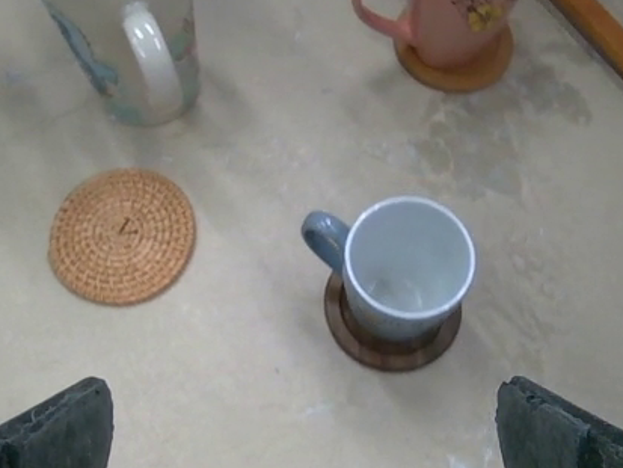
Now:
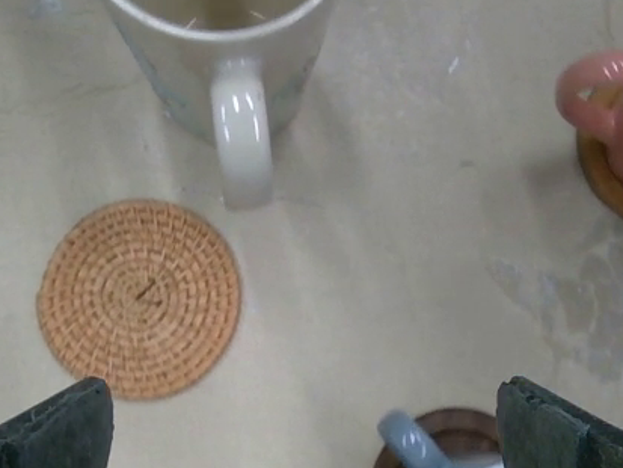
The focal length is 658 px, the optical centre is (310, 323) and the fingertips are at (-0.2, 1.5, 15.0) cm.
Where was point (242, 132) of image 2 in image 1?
[150, 49]
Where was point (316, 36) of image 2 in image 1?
out of view
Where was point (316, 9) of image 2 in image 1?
out of view
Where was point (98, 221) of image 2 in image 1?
[81, 191]
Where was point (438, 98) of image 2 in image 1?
[293, 57]
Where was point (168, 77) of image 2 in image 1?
[98, 48]
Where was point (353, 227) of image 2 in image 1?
[260, 149]
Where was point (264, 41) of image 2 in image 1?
out of view
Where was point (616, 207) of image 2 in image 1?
[438, 87]
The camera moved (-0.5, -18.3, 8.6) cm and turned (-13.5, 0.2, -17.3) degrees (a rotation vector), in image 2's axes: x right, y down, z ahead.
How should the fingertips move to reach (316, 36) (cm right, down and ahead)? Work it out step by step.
Same point in image 1: out of view, so can't triangulate
Estimated depth ≈ 23.1 cm
Right of the camera = (x - centre x) * depth / focal length = (316 - 310) * 23.1 / 658 = 0.2 cm
Down from the camera = (y - centre y) * depth / focal length = (36 - 323) * 23.1 / 658 = -10.1 cm
From the fingertips = (right, down, depth) - fingertips = (0.2, -10.1, 23.1) - (-0.2, 1.5, 15.0) = (0.4, -11.6, 8.1) cm
Is that point where the fingertips would close? no
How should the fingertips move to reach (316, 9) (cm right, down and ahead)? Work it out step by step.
Same point in image 1: out of view, so can't triangulate
Estimated depth ≈ 20.6 cm
Right of the camera = (x - centre x) * depth / focal length = (316 - 310) * 20.6 / 658 = 0.2 cm
Down from the camera = (y - centre y) * depth / focal length = (9 - 323) * 20.6 / 658 = -9.8 cm
From the fingertips = (right, down, depth) - fingertips = (0.2, -9.8, 20.6) - (-0.2, 1.5, 15.0) = (0.4, -11.3, 5.6) cm
Is that point where the fingertips would close? no
